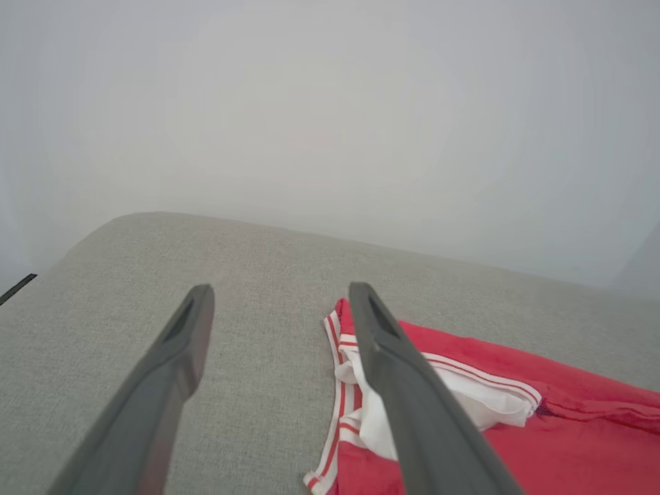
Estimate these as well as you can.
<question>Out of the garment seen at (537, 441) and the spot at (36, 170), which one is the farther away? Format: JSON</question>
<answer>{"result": "spot at (36, 170)"}</answer>
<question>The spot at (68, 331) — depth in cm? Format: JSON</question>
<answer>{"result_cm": 27.9}</answer>
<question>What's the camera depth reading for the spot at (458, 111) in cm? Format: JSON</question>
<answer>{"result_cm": 60.8}</answer>
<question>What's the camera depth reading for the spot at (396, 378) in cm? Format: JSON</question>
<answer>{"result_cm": 7.8}</answer>
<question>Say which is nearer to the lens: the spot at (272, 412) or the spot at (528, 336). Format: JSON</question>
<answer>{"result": "spot at (272, 412)"}</answer>
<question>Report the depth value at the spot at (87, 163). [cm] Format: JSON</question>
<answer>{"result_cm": 63.0}</answer>
